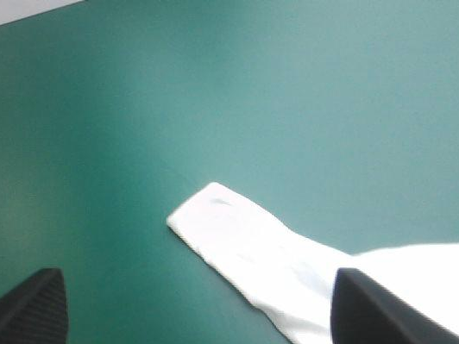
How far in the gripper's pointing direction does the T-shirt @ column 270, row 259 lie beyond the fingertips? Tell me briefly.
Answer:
21.7cm forward.
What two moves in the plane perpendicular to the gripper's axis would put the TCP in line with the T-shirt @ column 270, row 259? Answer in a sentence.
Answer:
Shift 6.2cm to the right and 11.6cm down.
